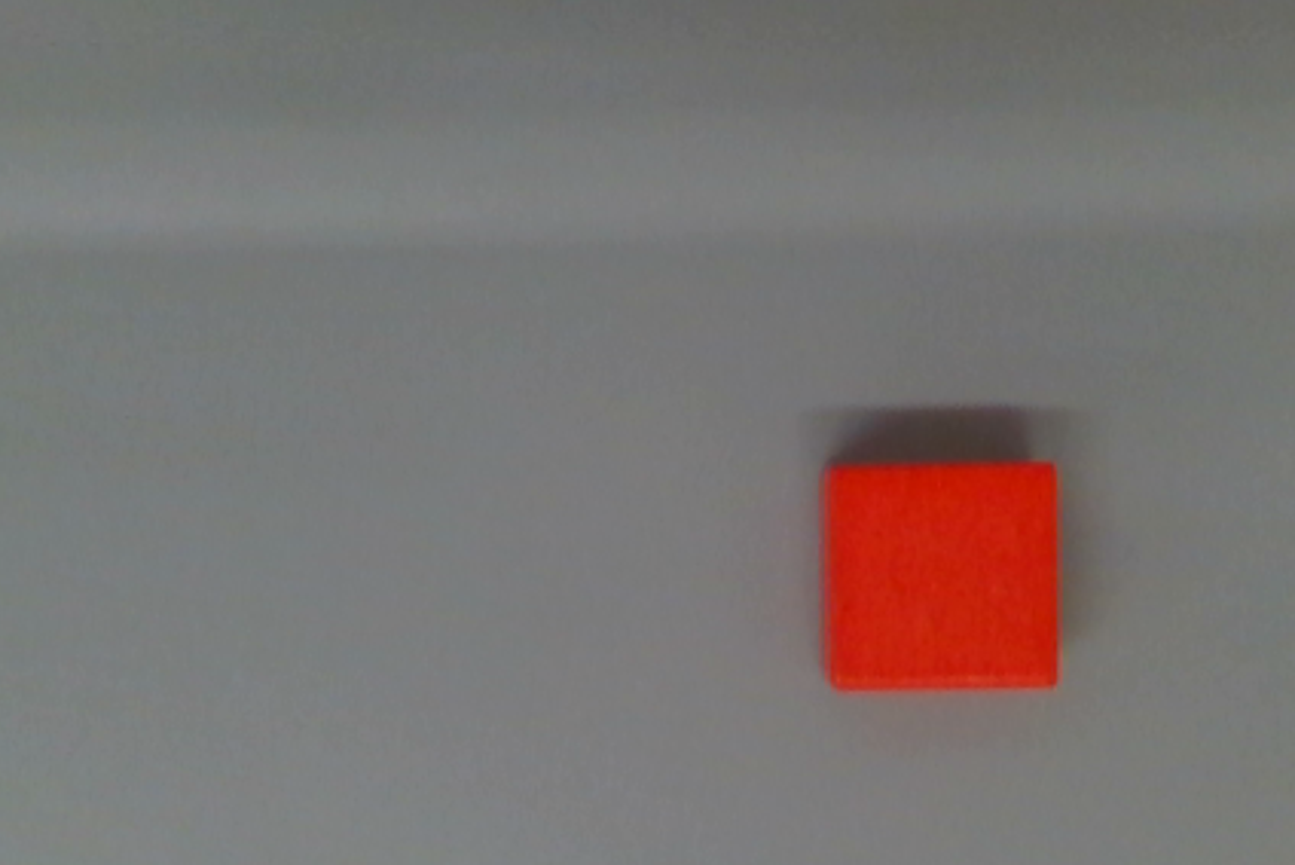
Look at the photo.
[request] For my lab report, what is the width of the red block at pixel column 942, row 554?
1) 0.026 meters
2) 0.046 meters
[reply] 2
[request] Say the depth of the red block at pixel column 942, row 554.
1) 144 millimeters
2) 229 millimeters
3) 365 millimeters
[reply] 3
